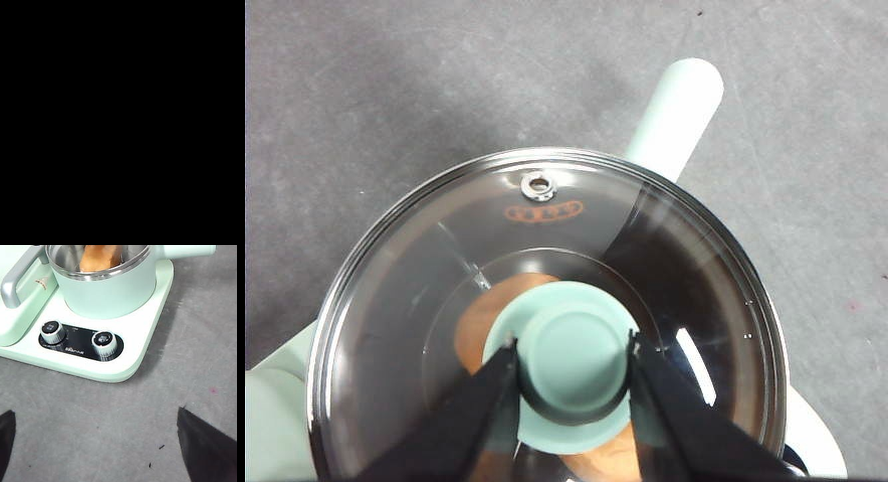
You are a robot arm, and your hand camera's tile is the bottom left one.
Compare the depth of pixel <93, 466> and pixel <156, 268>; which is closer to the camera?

pixel <93, 466>

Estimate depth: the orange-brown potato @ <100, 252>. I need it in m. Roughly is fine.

0.41

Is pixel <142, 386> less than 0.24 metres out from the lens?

Nope

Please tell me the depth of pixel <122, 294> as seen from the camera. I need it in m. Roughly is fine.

0.41

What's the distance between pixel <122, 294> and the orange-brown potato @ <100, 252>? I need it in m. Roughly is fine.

0.07

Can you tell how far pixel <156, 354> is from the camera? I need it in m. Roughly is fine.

0.47

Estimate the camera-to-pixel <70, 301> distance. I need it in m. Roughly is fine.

0.45

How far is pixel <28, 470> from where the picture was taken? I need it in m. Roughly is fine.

0.39

